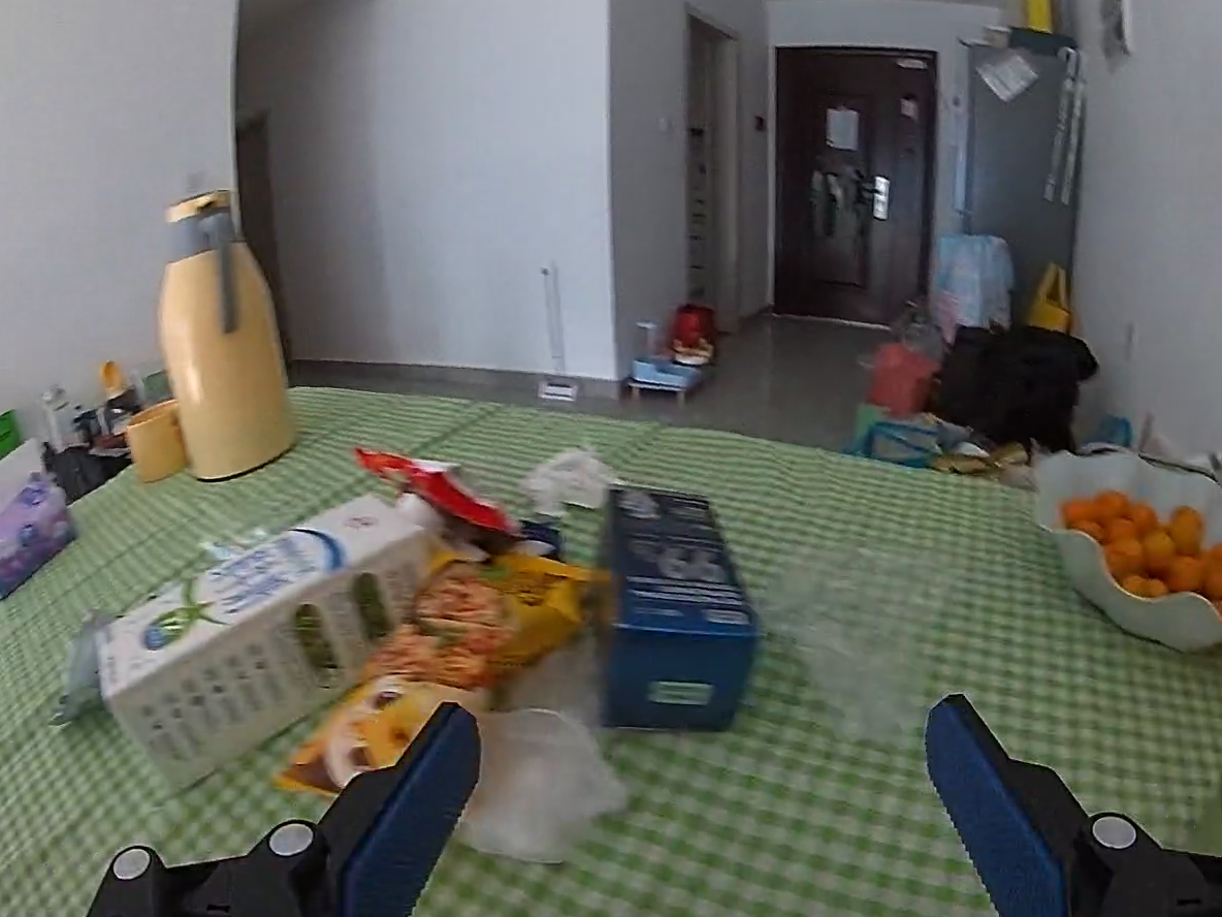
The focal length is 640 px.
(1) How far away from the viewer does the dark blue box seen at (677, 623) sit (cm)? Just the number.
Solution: 26.4
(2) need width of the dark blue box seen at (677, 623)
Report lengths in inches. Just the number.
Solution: 2.6
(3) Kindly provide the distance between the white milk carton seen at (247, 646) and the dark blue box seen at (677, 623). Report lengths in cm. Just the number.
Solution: 21.1
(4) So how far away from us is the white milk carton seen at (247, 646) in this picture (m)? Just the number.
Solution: 0.245
